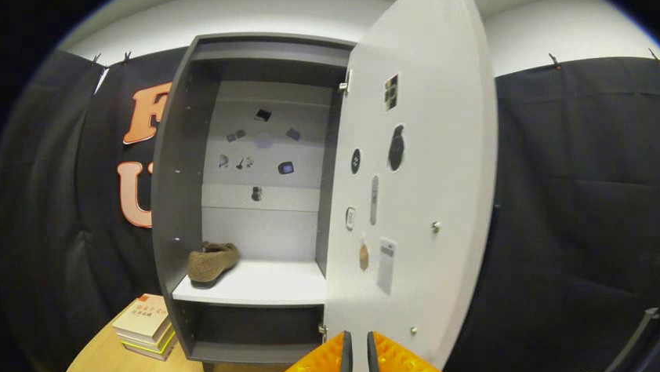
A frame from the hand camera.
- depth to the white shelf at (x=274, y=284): 50.6cm
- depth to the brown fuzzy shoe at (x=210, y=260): 45.8cm
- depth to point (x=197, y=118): 54.7cm
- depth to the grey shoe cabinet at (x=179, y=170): 48.2cm
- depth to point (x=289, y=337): 52.7cm
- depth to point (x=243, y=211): 69.9cm
